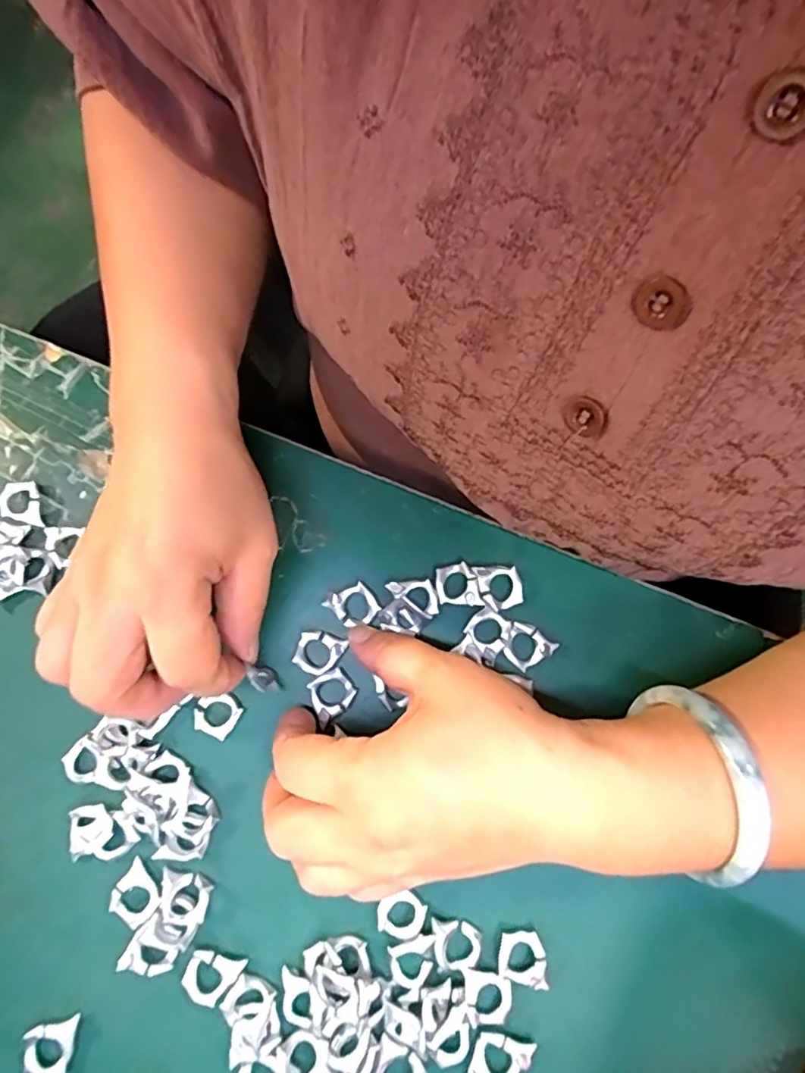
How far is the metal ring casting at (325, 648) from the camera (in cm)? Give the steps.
Opposite edges: (300, 634), (346, 650)
Real span ≈ 2.2 cm
Span in the image = sqrt((346 - 300)^2 + (650 - 634)^2) = 49 px
Focal length ≈ 580 px
Depth = focal length * real span / span in the image = 580 * 2.2 / 49 = 26.0 cm
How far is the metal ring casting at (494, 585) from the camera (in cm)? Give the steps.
Opposite edges: (477, 587), (522, 587)
Real span ≈ 2.1 cm
Span in the image = 522 - 477 = 45 px
Depth = focal length * real span / span in the image = 580 * 2.1 / 45 = 27.1 cm
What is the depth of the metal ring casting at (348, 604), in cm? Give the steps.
Opposite edges: (334, 592), (369, 625)
Real span ≈ 2.3 cm
Span in the image = sqrt((369 - 334)^2 + (625 - 592)^2) = 48 px
Depth = focal length * real span / span in the image = 580 * 2.3 / 48 = 27.8 cm
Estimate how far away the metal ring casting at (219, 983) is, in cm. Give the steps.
Opposite edges: (222, 954), (195, 1004)
Real span ≈ 2.3 cm
Span in the image = sqrt((222 - 195)^2 + (1004 - 954)^2) = 57 px
Depth = focal length * real span / span in the image = 580 * 2.3 / 57 = 23.4 cm
